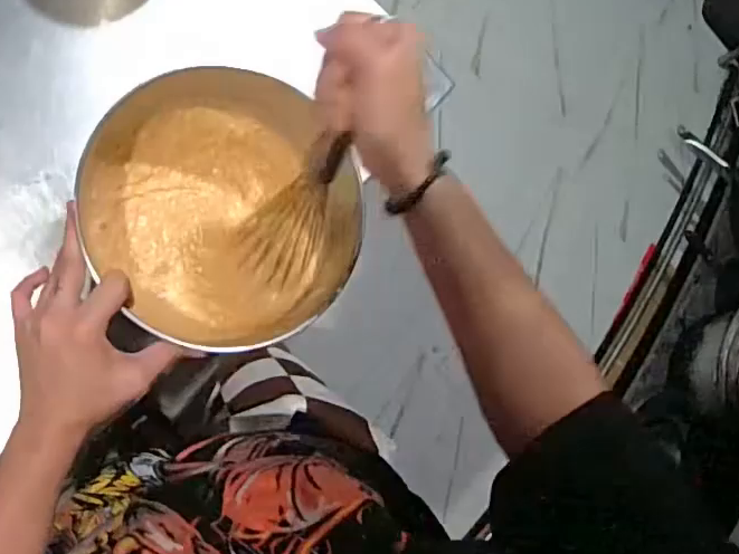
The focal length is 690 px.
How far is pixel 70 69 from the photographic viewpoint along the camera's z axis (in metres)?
0.557

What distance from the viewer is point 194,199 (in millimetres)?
579

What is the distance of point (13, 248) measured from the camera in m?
0.532

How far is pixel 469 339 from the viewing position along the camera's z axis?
415mm

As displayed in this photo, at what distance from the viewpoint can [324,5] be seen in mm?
658

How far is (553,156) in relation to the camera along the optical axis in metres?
1.721

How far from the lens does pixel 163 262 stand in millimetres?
562

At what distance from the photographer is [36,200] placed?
0.538 m

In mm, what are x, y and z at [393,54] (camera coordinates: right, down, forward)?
(17, -123, 373)

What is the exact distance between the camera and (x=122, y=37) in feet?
1.901
